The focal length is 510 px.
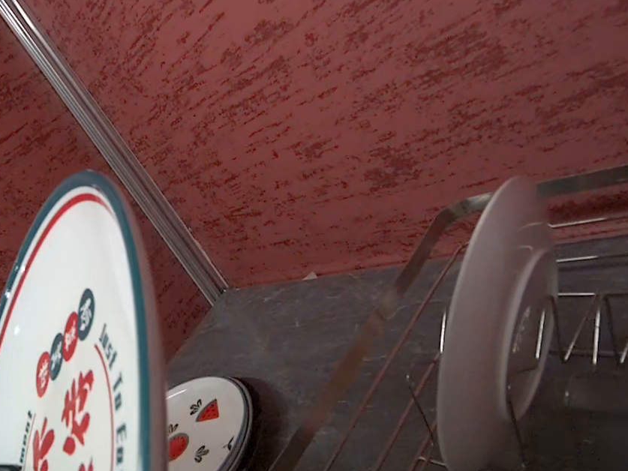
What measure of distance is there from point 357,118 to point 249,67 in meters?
0.143

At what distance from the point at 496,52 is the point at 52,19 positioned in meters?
0.631

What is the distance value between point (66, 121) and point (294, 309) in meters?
0.489

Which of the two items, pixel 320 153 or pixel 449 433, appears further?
pixel 320 153

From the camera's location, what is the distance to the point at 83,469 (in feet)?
0.471

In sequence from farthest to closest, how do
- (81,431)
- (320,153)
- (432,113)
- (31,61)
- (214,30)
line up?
(31,61) > (320,153) > (214,30) > (432,113) > (81,431)

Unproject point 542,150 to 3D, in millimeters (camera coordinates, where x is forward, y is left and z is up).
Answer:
(568, -199, 74)

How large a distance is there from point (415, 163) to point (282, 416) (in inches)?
11.91

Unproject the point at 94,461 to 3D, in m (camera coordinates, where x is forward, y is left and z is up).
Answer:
(0.140, 0.065, -0.065)

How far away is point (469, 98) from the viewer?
0.561m

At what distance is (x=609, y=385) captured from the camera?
0.433 metres

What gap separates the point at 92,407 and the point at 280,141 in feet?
1.875

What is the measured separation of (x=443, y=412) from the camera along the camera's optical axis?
0.305m

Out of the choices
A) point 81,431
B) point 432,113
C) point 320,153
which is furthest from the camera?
point 320,153

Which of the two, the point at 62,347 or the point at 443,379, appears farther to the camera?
the point at 443,379

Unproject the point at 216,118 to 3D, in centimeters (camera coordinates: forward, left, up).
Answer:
(71.8, 14.0, 15.7)

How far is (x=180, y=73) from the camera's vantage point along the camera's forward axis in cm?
69.5

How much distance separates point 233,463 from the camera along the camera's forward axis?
49.4 cm

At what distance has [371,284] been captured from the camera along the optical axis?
27.57 inches

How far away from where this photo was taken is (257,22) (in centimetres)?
59.6

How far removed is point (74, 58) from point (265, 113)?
0.368 metres

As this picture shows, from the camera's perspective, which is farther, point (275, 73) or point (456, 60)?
point (275, 73)

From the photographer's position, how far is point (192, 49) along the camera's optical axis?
659mm
